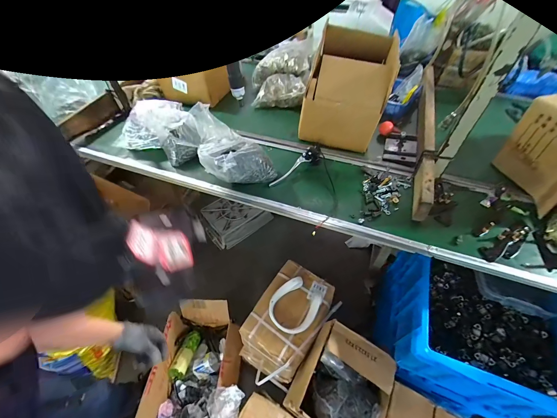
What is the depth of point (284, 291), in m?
0.907
